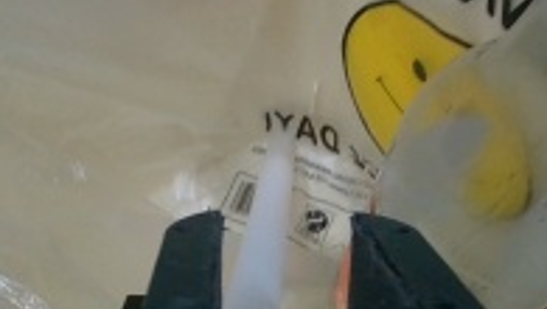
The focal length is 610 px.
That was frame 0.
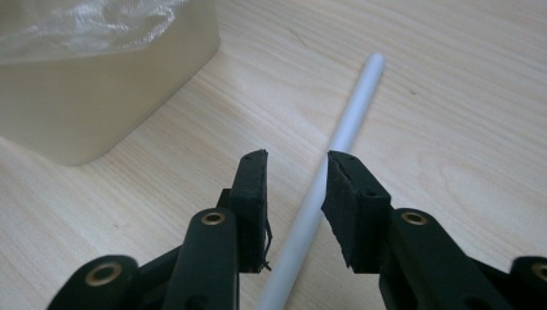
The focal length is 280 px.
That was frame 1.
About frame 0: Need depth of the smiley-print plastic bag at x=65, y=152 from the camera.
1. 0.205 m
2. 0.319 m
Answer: 1
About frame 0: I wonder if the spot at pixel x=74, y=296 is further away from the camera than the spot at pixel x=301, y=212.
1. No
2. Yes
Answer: 1
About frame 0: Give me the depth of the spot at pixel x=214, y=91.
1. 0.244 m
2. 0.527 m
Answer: 1
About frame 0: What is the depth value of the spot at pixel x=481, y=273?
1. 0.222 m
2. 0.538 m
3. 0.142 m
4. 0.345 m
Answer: 3
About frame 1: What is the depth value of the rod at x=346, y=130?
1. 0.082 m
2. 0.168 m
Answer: 2
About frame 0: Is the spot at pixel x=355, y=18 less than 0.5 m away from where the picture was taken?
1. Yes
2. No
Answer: 1
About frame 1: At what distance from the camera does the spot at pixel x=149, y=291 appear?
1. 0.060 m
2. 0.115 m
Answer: 1
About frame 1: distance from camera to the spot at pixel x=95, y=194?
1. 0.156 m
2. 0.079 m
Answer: 1
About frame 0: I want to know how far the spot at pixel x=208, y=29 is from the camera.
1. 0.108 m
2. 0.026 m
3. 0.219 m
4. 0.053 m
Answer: 3
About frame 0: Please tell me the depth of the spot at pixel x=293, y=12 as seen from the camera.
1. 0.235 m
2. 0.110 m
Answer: 1
